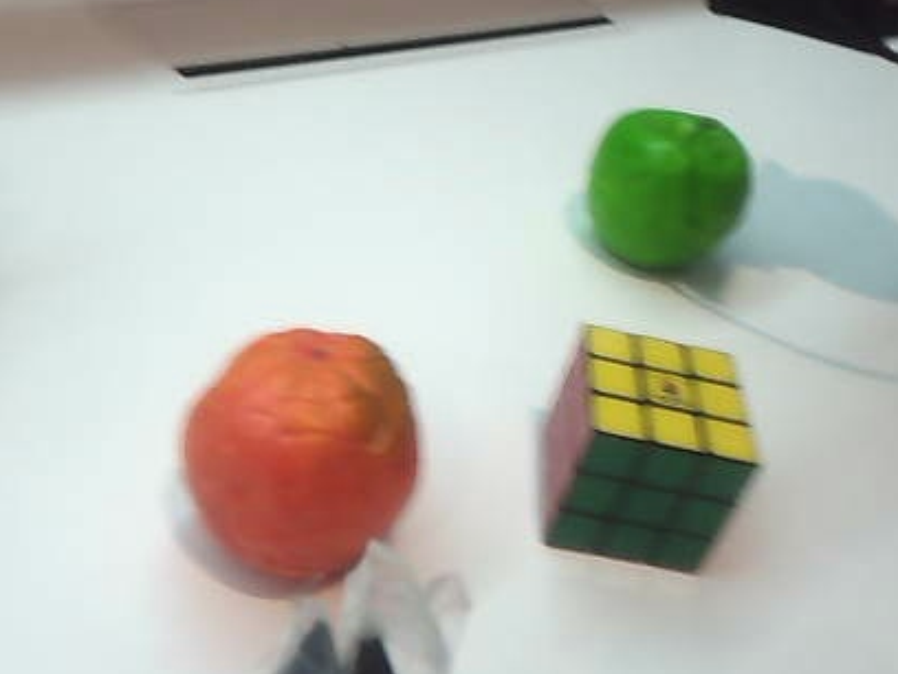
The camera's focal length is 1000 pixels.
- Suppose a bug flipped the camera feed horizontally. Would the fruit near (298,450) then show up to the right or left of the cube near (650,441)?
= right
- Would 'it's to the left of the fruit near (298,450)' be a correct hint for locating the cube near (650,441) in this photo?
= no
